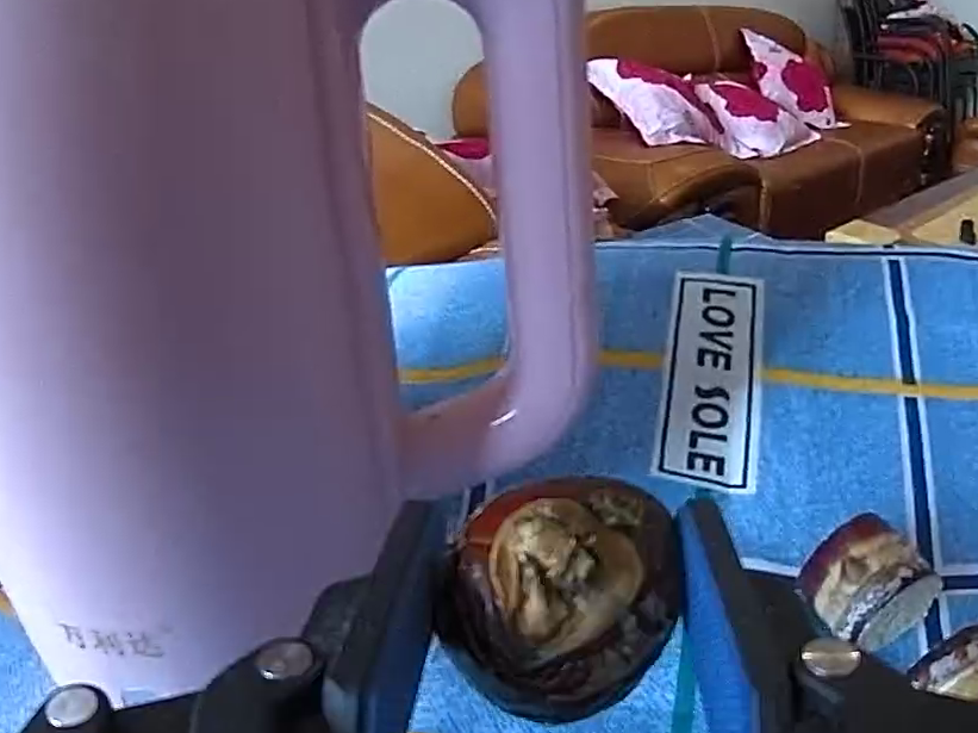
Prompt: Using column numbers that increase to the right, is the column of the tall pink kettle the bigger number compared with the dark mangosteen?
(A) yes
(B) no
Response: (B) no

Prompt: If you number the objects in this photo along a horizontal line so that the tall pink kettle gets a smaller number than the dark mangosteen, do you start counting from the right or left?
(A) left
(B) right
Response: (A) left

